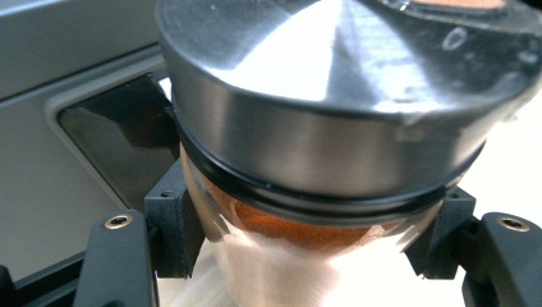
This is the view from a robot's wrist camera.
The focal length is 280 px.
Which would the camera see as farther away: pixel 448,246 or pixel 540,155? pixel 540,155
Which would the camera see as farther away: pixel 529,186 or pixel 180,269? pixel 529,186
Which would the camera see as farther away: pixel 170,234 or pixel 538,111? pixel 538,111
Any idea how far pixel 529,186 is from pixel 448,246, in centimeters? approximately 21.1 cm
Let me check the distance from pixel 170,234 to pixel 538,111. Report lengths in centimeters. approximately 34.8 cm
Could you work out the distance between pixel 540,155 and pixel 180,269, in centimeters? approximately 29.8 cm
